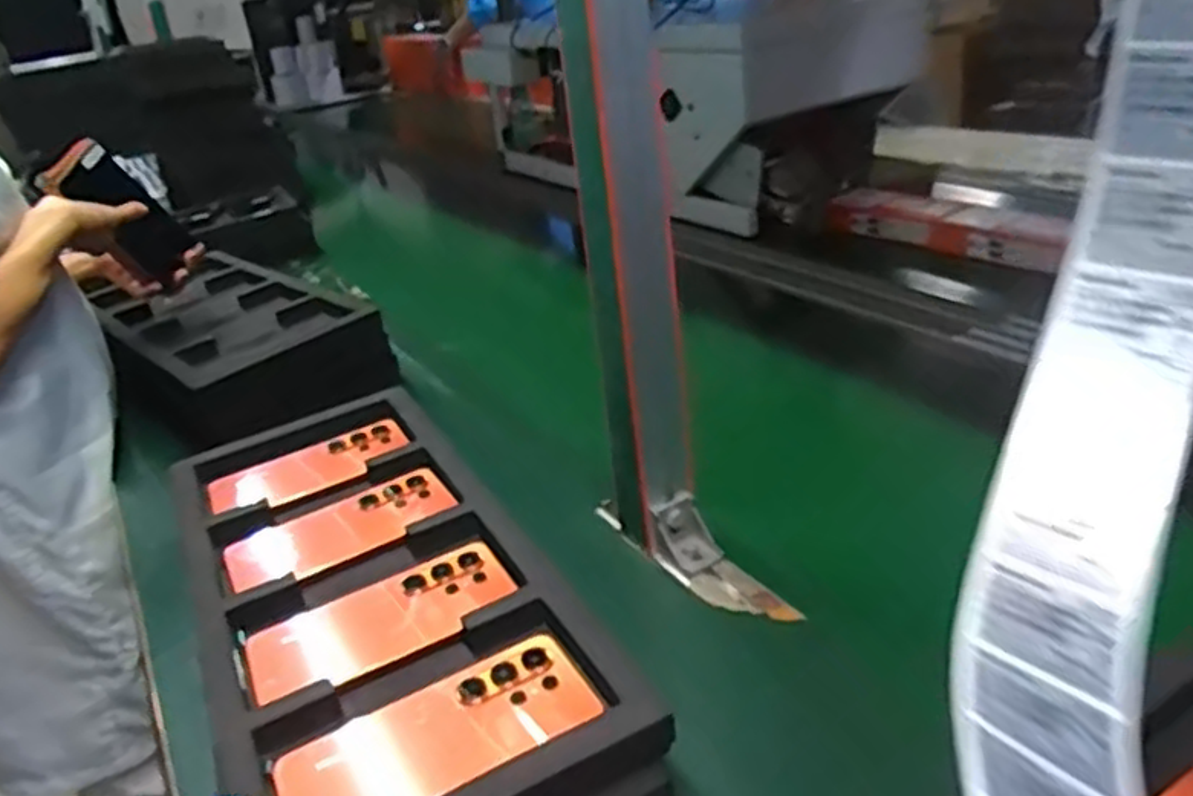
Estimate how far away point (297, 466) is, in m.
0.768
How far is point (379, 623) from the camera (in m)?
0.572
